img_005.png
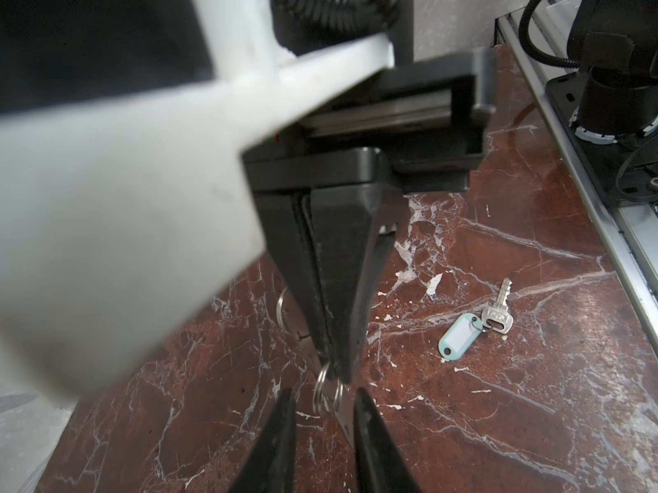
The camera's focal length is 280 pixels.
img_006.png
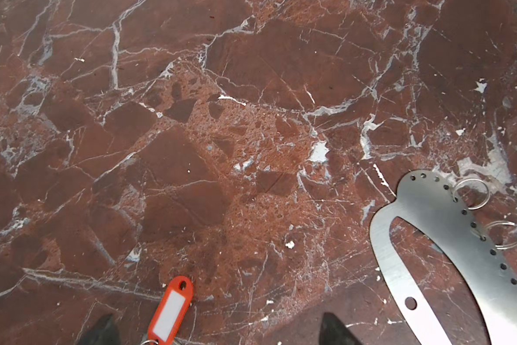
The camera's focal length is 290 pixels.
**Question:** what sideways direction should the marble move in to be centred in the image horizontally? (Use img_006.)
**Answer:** Right.

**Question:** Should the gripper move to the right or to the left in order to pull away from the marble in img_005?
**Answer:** Left.

